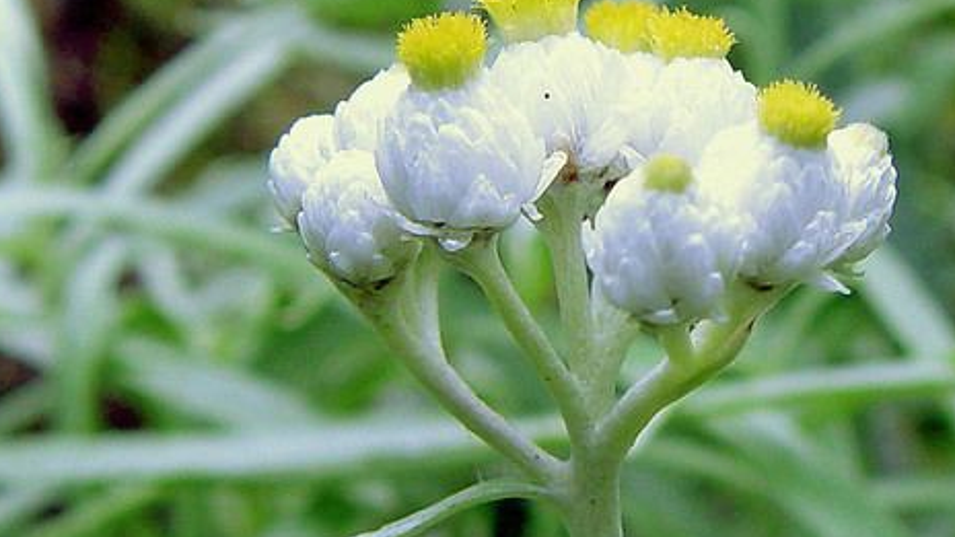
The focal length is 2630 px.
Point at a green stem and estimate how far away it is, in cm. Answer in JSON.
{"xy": [441, 375], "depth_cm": 10.6}
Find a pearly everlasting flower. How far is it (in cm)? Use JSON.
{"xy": [455, 136], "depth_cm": 10.1}
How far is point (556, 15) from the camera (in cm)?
11.0
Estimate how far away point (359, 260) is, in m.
0.10
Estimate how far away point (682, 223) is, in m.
0.10
